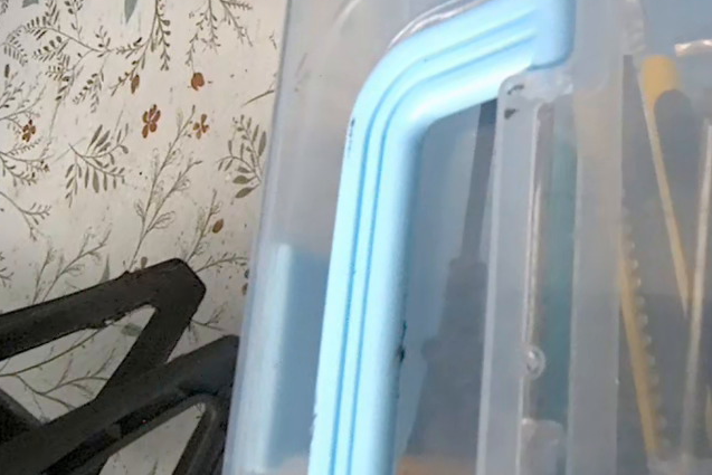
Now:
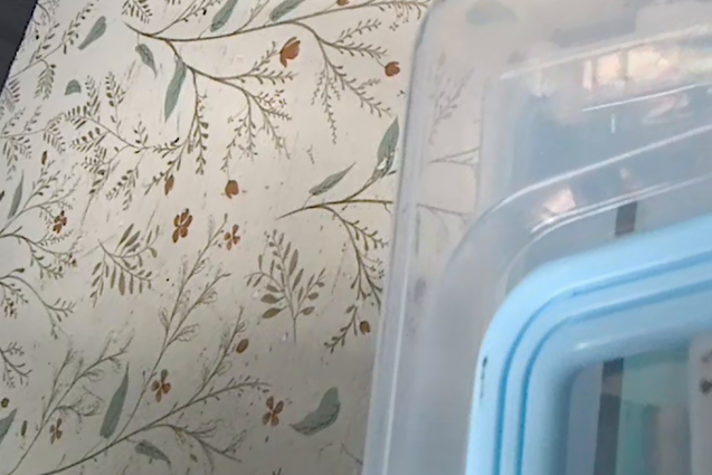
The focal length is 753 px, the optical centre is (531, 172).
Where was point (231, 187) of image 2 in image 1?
[197, 79]
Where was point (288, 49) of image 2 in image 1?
out of view
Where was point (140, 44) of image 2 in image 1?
out of view
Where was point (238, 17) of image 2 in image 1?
out of view
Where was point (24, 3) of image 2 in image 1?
out of view
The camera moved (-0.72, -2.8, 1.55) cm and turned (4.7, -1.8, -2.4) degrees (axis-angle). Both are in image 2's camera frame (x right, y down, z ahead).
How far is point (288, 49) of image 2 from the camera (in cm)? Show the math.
In image 1: out of view, so can't triangulate
Depth: about 40.5 cm
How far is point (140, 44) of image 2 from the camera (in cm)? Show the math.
In image 1: out of view, so can't triangulate
Depth: about 49.2 cm
